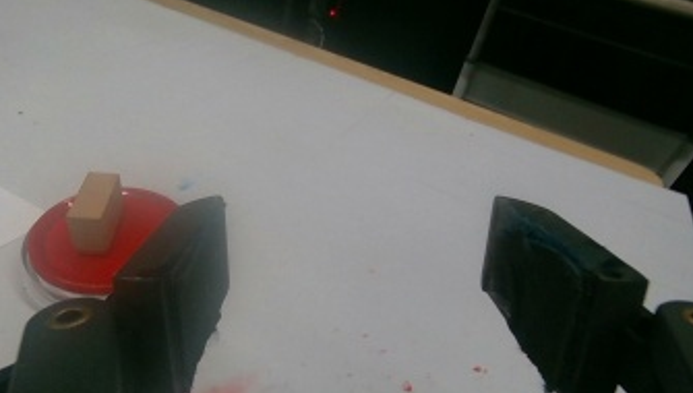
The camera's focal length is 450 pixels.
Of the surface at <315, 63> and the surface at <360, 373>, the more remote from the camera is the surface at <315, 63>.
Looking through the camera, the block at <96, 212> is about 8 inches away.
As for the surface at <251, 50> and the surface at <44, 255>, the farther away is the surface at <251, 50>.
The surface at <687, 104> and the surface at <44, 255> are 71 inches apart.
Taking depth into account, the block at <96, 212> and the surface at <365, 379> are 6 inches apart.
